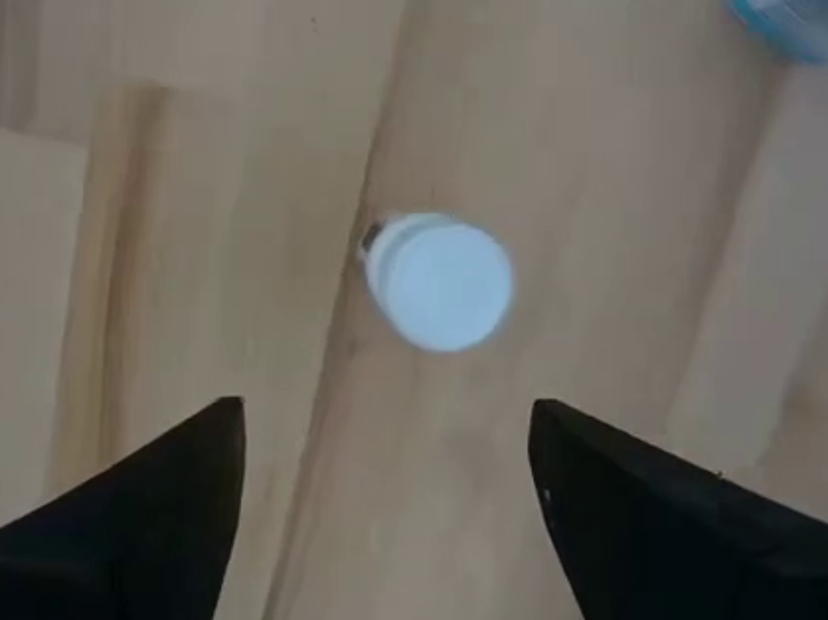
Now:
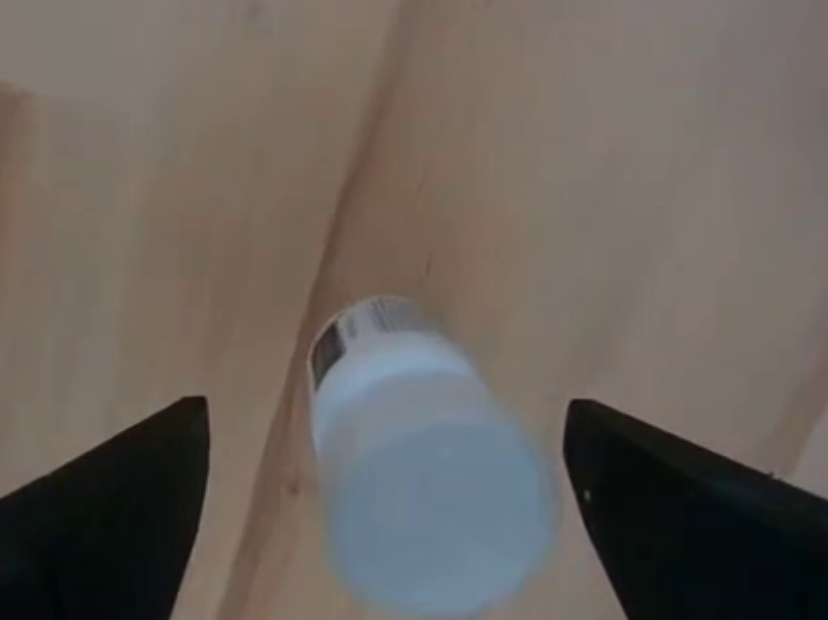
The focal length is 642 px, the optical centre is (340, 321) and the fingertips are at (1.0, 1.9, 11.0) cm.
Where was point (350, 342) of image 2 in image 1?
[388, 227]
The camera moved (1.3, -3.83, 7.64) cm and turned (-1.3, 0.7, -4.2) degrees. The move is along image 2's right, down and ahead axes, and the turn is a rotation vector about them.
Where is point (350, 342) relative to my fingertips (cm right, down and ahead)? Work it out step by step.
Match in image 1: (388, 227)
Lens distortion: small
Corrected for the turn = (388, 227) rotated by (1.3, -0.7, 4.2) degrees = (388, 216)
Parallax in y = 216 − 342 = -126 px
Pixels from centre = 216 − 321 = -105 px
Depth = (focal length × move down − pixels from centre × move ahead) ÷ parallax = (642 × (-3.83) − (-105) × 7.64) ÷ (-126) = (-2458.86 − (-802.2)) ÷ (-126) = -1656.66 ÷ (-126) = 13.1 cm
Right of the camera = (x − centre x) × depth ÷ focal length = (350 − 340) × 13.1 ÷ 642 = 0.2 cm
Down from the camera = (y − centre y) × depth ÷ focal length = (342 − 321) × 13.1 ÷ 642 = 0.4 cm
From the fingertips = (right, down, depth) − fingertips = (0.2, 0.4, 13.1) − (1.0, 1.9, 11.0) = (-0.8, -1.5, 2.1) cm
Would closing now pinch that exact spot? no
